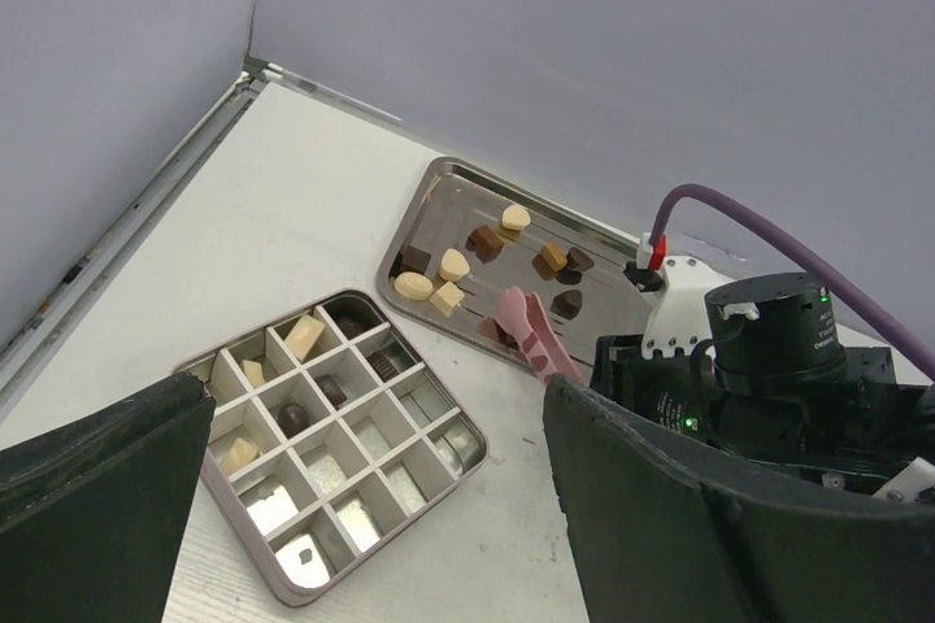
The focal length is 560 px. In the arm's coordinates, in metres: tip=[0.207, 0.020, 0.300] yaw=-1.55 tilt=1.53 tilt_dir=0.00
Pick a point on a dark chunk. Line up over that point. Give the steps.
Dark chunk: at (326, 383)
Where the gripper would land: (257, 591)
Gap right in the picture ≈ 0.029 m
Gap up in the picture ≈ 0.146 m
Picture right, in the arm's axes = (cos(yaw), sin(yaw)) = (cos(-1.55), sin(-1.55)) = (0.021, -1.000)
Picture up, in the arm's axes = (-sin(yaw), cos(yaw)) = (1.000, 0.021)
Move = gap right · picture right + gap up · picture up = 0.029 · (0.021, -1.000) + 0.146 · (1.000, 0.021) = (0.147, -0.026) m
Target = tip + move = (0.207, 0.020) + (0.147, -0.026) = (0.354, -0.006) m
Length of the move = √(0.147² + (-0.026)²) = 0.149 m
Lined up already (within 0.02 m)? 0.149 ≥ 0.02, so no
